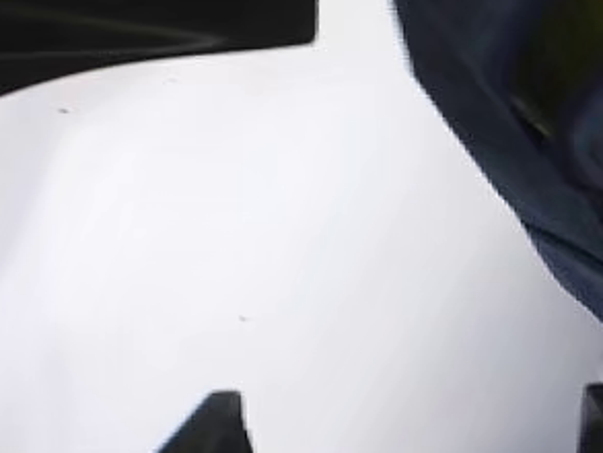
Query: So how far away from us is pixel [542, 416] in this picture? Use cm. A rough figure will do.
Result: Roughly 32 cm.
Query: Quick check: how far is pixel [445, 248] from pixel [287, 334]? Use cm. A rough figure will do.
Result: Roughly 8 cm.
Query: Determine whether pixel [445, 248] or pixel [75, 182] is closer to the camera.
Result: Pixel [445, 248].
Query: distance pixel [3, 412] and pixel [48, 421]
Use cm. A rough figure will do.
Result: Roughly 4 cm.
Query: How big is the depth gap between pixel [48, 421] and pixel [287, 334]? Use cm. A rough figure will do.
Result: Roughly 7 cm.
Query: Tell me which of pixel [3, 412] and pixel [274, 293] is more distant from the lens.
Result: Pixel [3, 412].
